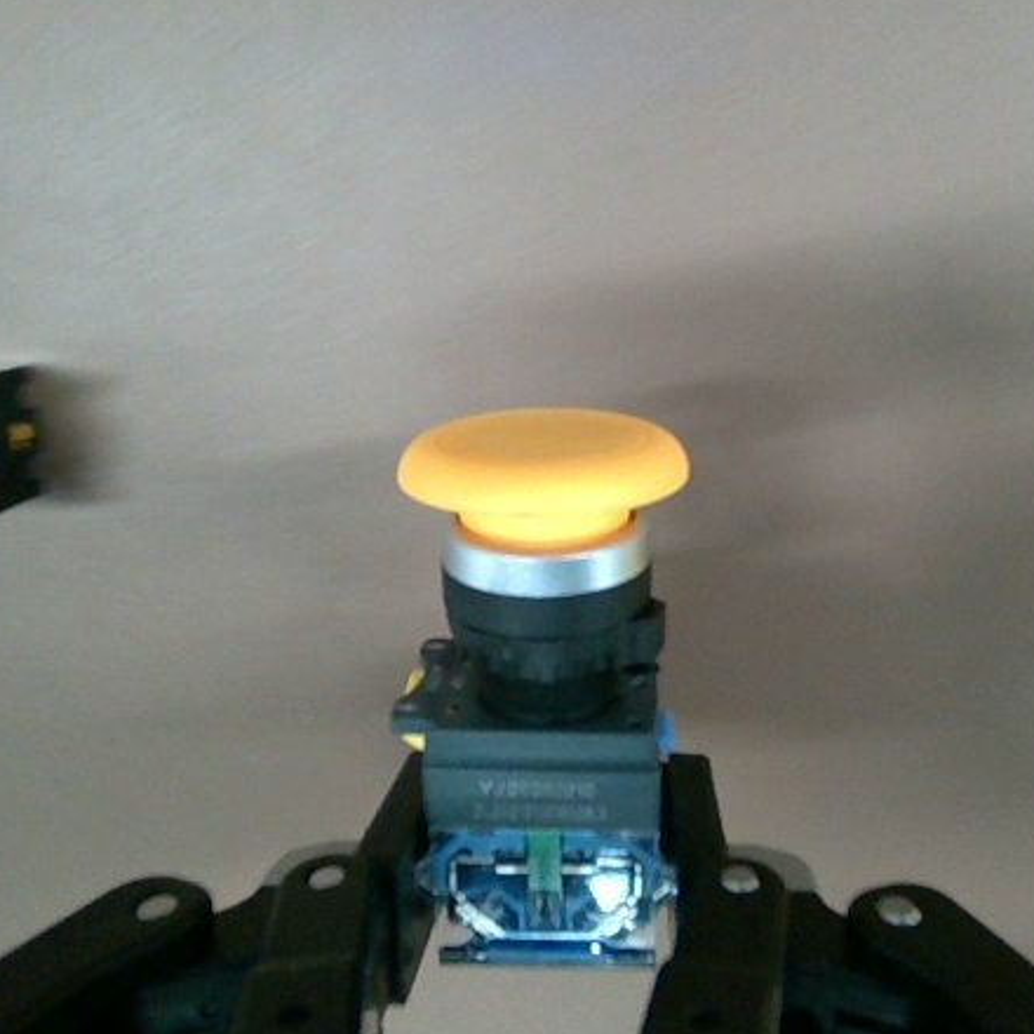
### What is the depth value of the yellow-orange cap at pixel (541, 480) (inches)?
4.6 inches

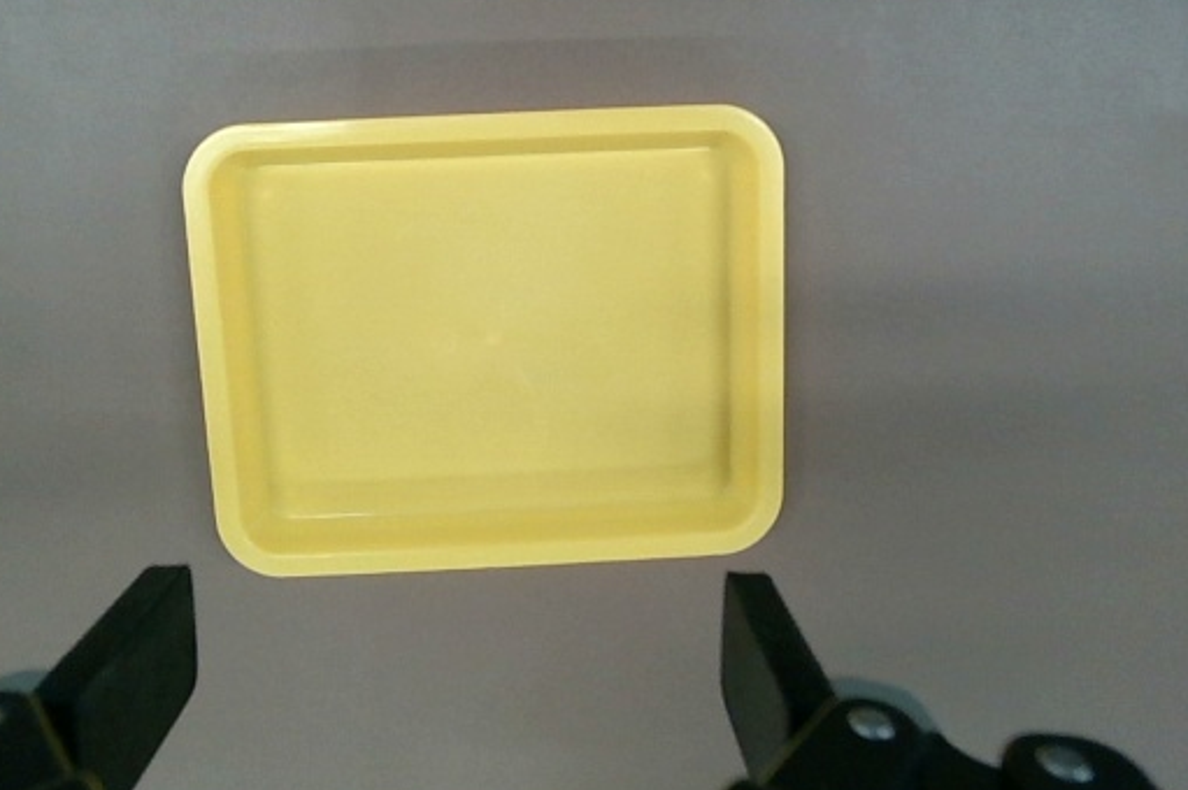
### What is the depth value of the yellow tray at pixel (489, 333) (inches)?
21.2 inches

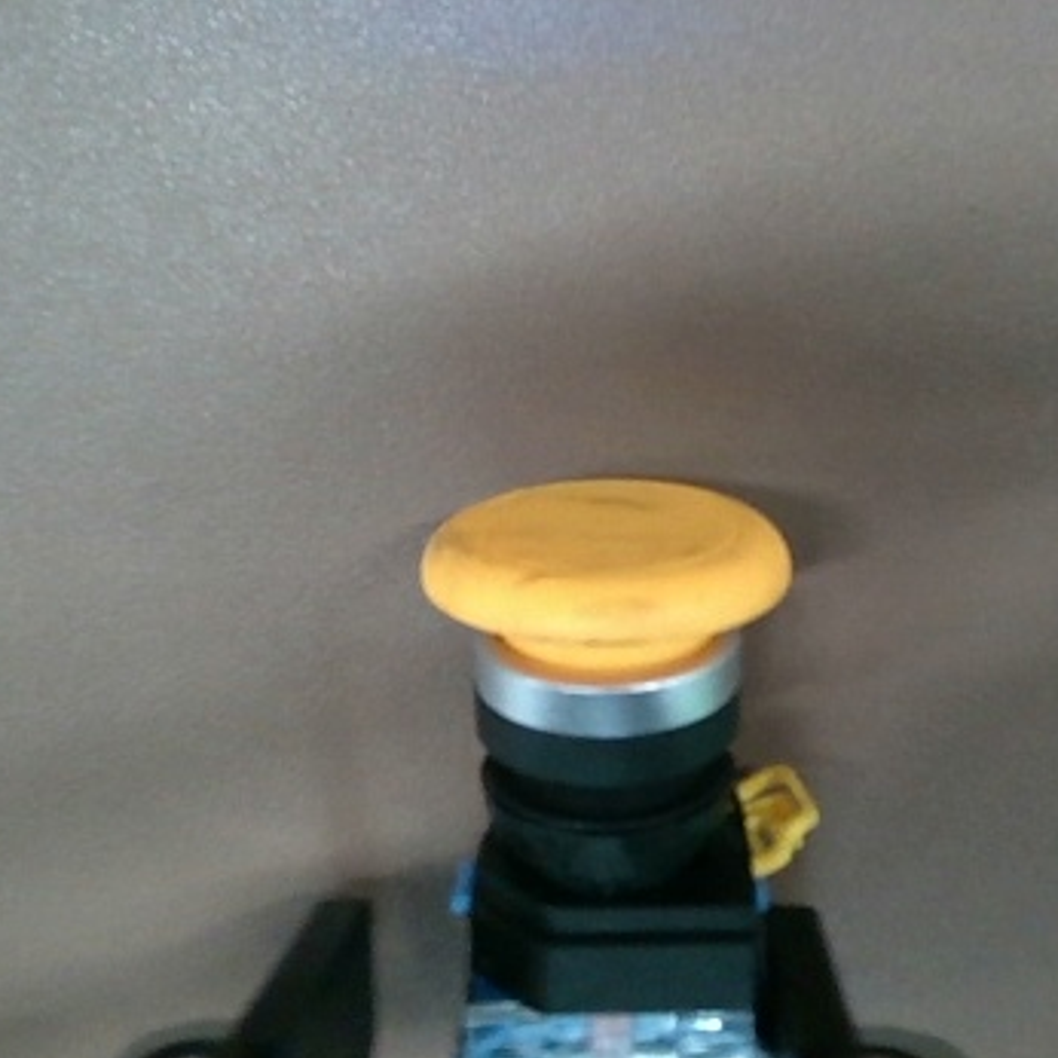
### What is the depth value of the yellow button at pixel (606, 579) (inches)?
4.5 inches

